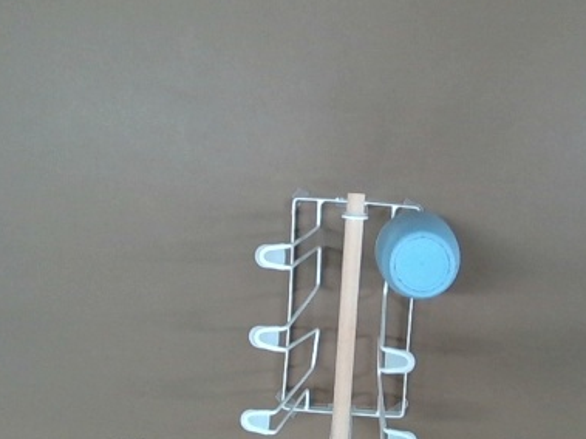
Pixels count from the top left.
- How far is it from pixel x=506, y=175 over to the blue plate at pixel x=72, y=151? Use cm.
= Not in frame
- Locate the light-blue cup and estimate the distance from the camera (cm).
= x=419, y=258, 46.1 centimeters
